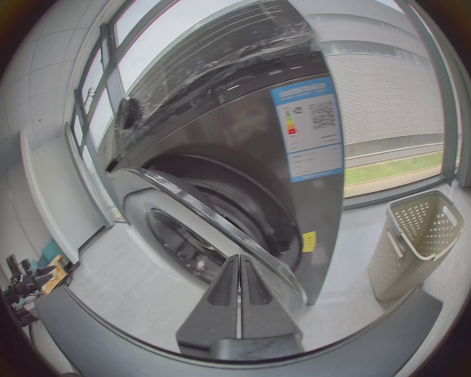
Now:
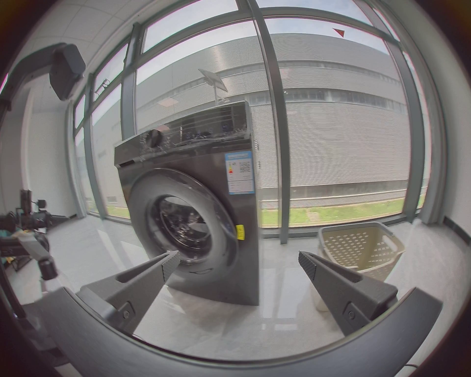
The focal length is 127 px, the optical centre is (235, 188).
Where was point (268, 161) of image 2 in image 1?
hidden
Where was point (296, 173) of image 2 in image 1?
hidden
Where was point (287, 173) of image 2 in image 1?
hidden
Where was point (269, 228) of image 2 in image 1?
hidden
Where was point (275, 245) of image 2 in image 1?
hidden
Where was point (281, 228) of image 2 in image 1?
hidden
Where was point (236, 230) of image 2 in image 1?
[301, 239]
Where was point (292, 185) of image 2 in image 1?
hidden
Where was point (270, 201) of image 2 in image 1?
hidden
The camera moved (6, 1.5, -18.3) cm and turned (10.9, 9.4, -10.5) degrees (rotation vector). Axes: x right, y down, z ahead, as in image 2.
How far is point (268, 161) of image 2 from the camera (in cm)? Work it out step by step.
In image 1: hidden, so can't triangulate
Depth by eye ≈ 91.6 cm
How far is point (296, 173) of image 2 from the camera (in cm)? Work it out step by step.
In image 1: hidden, so can't triangulate
Depth by eye ≈ 87.5 cm
